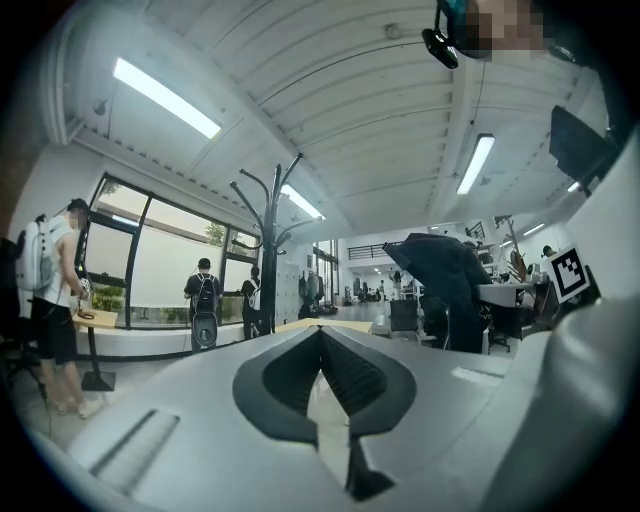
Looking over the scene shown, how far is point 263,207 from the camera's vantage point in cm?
309.7

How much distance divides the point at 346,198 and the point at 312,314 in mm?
3491

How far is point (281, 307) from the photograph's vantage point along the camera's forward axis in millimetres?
3352

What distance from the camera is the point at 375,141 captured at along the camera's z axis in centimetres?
152.7

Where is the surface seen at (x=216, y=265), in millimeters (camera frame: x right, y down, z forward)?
(-2180, 228, 2856)

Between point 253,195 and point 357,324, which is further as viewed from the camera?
point 253,195

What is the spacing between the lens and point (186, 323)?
7.065ft

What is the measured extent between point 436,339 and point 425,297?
0.866m

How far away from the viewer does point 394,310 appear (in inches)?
95.18

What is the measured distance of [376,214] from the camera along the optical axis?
3380mm

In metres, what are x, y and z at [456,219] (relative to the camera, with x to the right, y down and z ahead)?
(3.171, -0.816, 2.712)

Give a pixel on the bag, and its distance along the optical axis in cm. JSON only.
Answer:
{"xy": [444, 269], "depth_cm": 18.5}

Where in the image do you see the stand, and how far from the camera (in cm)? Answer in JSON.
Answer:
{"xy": [269, 250], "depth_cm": 52.4}

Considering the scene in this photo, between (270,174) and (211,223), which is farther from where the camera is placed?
(211,223)

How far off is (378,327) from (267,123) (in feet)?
14.790

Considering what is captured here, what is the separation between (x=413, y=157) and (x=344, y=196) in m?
1.355

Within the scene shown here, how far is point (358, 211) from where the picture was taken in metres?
3.266

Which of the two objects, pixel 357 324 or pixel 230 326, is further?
pixel 230 326

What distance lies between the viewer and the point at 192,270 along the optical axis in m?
2.411
